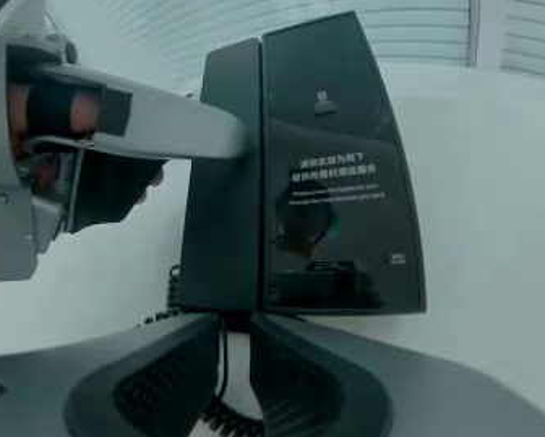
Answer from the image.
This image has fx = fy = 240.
By my estimate, the spot at pixel (x=38, y=312) is 26.9 centimetres from the camera.
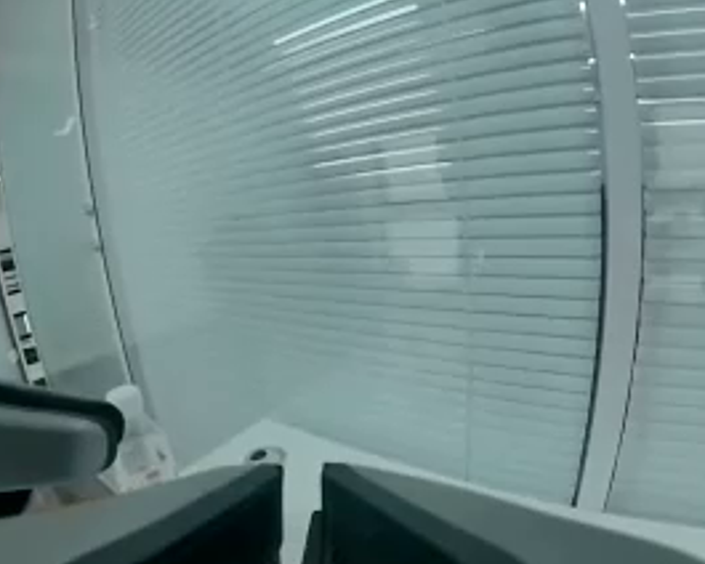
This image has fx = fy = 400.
By my estimate, the spot at pixel (x=602, y=30) is 29.7 centimetres from the camera.
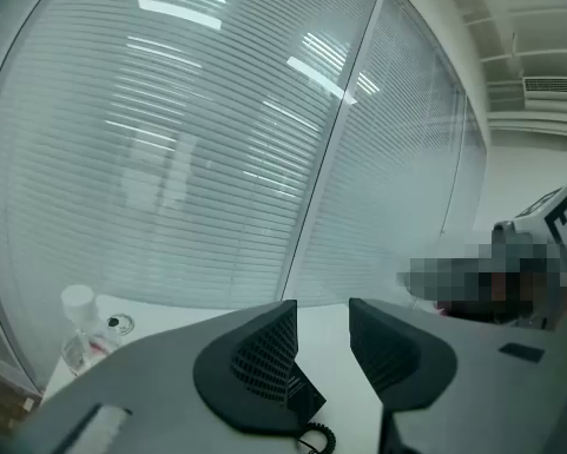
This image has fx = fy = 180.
By my estimate, the spot at pixel (x=272, y=237) is 51.8 centimetres from the camera.
